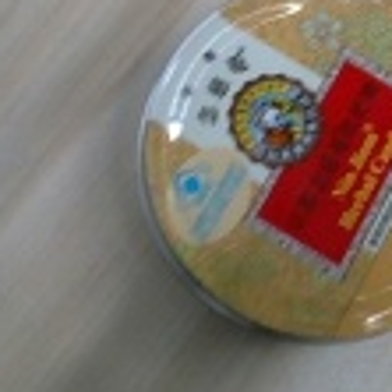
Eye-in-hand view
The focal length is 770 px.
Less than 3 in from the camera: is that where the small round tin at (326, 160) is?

No.

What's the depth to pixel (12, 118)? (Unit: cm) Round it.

16 cm.

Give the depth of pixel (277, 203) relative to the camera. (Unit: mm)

143 mm.

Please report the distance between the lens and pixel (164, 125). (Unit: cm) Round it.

14 cm.

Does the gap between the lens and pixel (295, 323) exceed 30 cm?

No.

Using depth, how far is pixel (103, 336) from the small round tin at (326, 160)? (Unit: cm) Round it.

6 cm.

